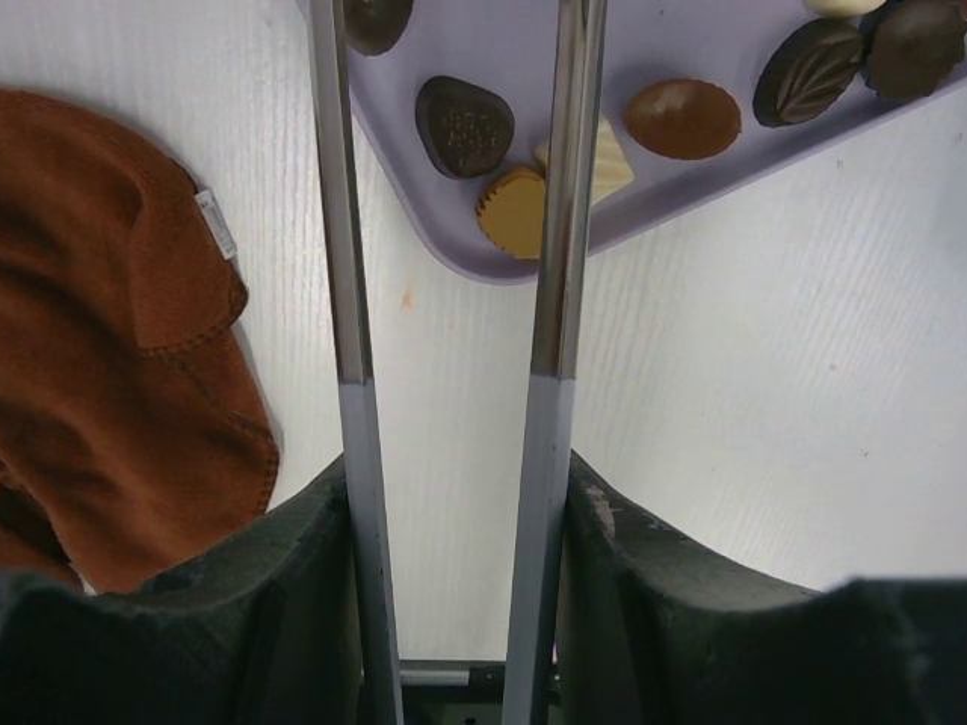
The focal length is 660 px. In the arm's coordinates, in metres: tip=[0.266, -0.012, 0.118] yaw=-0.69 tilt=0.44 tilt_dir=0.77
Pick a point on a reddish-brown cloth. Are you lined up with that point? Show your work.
Reddish-brown cloth: pixel (46, 431)
Going straight down, the gripper lands at: (445, 288)
Offset right in the image ≈ -0.142 m
Offset up in the image ≈ -0.038 m
Image right, in the arm's axes = (cos(yaw), sin(yaw)) = (cos(-0.69), sin(-0.69)) = (0.771, -0.637)
Image up, in the arm's axes = (-sin(yaw), cos(yaw)) = (0.637, 0.771)
Move = offset right × image right + offset up × image up = -0.142 × (0.771, -0.637) + (-0.038) × (0.637, 0.771) = (-0.134, 0.061) m
Goal = tip + move = (0.266, -0.012) + (-0.134, 0.061) = (0.132, 0.049) m
Distance to move = √((-0.134)² + 0.061²) = 0.147 m
Lined up (within 0.02 m)? 0.147 ≥ 0.02, so no
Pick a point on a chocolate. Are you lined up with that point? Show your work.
Chocolate: pixel (464, 117)
Going straight down, the gripper lands at: (445, 288)
Offset right in the image ≈ 0.006 m
Offset up in the image ≈ 0.063 m
Image right, in the arm's axes = (cos(yaw), sin(yaw)) = (cos(-0.69), sin(-0.69)) = (0.771, -0.637)
Image up, in the arm's axes = (-sin(yaw), cos(yaw)) = (0.637, 0.771)
Move = offset right × image right + offset up × image up = 0.006 × (0.771, -0.637) + 0.063 × (0.637, 0.771) = (0.045, 0.045) m
Goal = tip + move = (0.266, -0.012) + (0.045, 0.045) = (0.311, 0.033) m
Distance to move = √(0.045² + 0.045²) = 0.064 m
Lined up (within 0.02 m)? 0.064 ≥ 0.02, so no
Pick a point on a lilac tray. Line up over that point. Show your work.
Lilac tray: pixel (482, 41)
Going straight down, the gripper lands at: (445, 288)
Offset right in the image ≈ 0.013 m
Offset up in the image ≈ 0.085 m
Image right, in the arm's axes = (cos(yaw), sin(yaw)) = (cos(-0.69), sin(-0.69)) = (0.771, -0.637)
Image up, in the arm's axes = (-sin(yaw), cos(yaw)) = (0.637, 0.771)
Move = offset right × image right + offset up × image up = 0.013 × (0.771, -0.637) + 0.085 × (0.637, 0.771) = (0.064, 0.057) m
Goal = tip + move = (0.266, -0.012) + (0.064, 0.057) = (0.330, 0.045) m
Distance to move = √(0.064² + 0.057²) = 0.086 m
Already lined up (within 0.02 m)? 0.086 ≥ 0.02, so no
